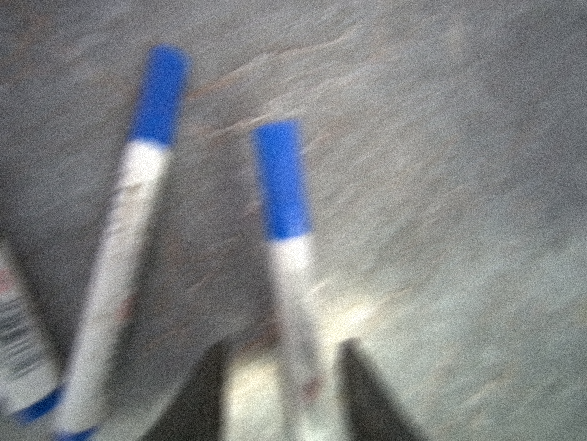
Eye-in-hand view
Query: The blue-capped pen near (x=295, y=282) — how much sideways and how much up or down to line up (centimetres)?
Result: Right by 0.8 cm and up by 2.6 cm
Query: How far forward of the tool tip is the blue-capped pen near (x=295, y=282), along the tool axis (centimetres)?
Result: 1.1 cm
